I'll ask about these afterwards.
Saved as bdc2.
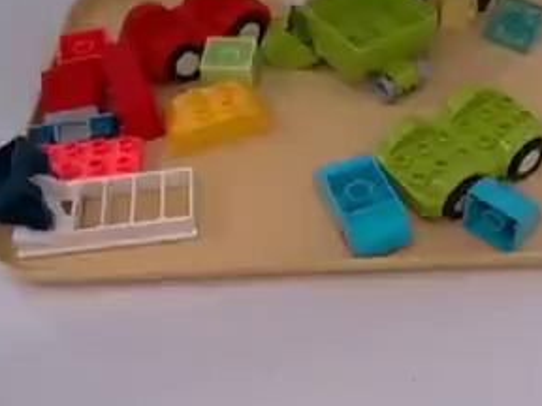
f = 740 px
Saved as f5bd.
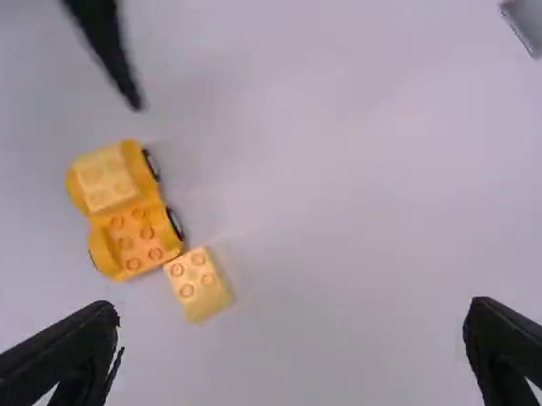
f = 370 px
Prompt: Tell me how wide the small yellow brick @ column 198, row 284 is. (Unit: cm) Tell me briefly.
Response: Around 3.4cm across.

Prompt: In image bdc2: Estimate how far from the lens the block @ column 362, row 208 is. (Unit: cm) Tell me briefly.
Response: The camera is 39.0cm from the block @ column 362, row 208.

